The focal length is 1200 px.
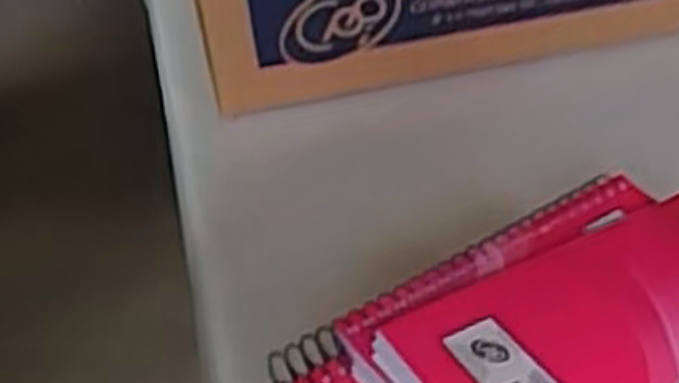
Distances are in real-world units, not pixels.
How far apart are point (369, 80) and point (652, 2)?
0.164 metres

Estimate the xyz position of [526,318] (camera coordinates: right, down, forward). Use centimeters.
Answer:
(6.1, 4.2, 39.2)

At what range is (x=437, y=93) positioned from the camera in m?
0.663

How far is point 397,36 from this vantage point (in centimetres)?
64.3

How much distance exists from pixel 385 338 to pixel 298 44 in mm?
274

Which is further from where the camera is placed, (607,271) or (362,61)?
(362,61)

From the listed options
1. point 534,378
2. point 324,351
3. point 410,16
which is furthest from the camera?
point 410,16

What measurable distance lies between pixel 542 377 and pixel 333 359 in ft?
0.242

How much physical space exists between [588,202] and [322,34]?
228 millimetres

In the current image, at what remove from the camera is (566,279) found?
1.339 ft

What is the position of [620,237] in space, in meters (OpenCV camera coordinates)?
(0.100, 0.016, 0.424)

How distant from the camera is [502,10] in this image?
0.648 metres

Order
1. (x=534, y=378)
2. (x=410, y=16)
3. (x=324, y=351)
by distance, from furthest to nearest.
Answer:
(x=410, y=16) → (x=324, y=351) → (x=534, y=378)

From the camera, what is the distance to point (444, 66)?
0.666m

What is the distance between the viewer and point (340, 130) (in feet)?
2.122

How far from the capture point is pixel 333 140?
64.0 cm

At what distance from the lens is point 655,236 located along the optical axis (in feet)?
1.378

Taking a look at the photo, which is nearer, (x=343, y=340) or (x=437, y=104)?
(x=343, y=340)

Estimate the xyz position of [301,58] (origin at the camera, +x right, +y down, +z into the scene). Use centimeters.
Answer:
(-2.0, -7.0, 64.2)

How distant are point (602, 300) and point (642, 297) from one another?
1.3cm

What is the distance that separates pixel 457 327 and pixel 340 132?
270 mm

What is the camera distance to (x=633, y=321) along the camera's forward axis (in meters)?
0.387

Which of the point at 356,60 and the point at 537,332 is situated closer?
the point at 537,332
